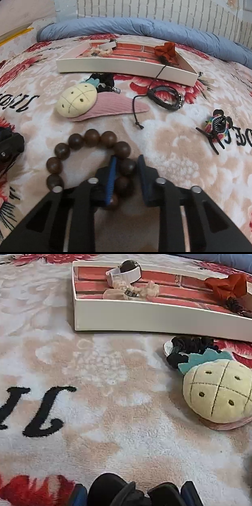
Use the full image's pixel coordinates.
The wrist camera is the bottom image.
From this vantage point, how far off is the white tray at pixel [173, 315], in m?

0.264 m

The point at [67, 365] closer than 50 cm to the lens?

yes

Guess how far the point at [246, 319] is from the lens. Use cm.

27.9 cm

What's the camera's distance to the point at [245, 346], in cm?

30.1 cm

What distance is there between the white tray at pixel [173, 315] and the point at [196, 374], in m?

0.108 m

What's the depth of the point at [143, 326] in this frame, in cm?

26.8 cm

